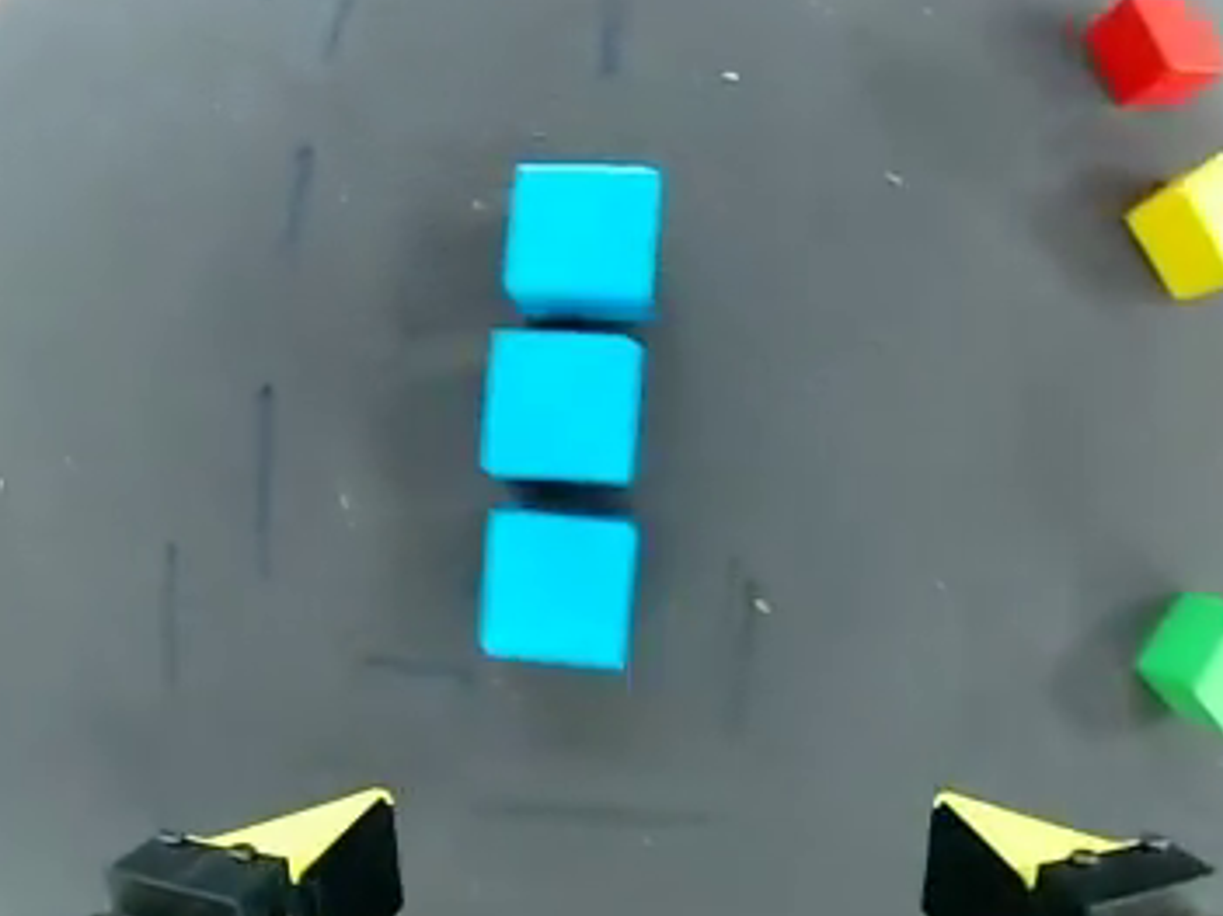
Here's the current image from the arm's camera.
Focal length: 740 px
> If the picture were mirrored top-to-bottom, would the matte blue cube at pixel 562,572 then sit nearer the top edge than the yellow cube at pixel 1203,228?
Yes
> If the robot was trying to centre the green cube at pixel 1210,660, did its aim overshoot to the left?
Yes
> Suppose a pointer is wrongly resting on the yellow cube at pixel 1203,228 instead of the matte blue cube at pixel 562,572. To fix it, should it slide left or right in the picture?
Left
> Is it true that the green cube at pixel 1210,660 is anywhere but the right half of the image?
No
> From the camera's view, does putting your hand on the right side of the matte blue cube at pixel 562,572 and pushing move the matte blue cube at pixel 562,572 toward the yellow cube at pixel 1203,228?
No
